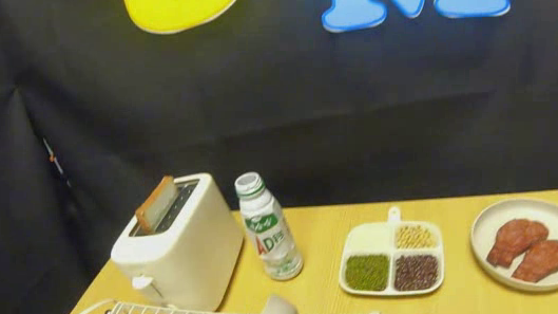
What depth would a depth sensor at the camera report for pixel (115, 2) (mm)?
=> Around 611 millimeters
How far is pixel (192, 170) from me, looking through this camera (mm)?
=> Around 770 millimeters
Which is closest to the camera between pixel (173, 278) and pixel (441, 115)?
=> Pixel (173, 278)
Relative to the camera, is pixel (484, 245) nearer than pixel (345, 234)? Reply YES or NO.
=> YES
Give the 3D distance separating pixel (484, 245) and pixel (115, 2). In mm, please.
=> Around 874 millimeters
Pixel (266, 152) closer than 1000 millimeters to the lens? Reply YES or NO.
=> YES
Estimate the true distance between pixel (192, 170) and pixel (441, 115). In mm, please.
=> Around 541 millimeters
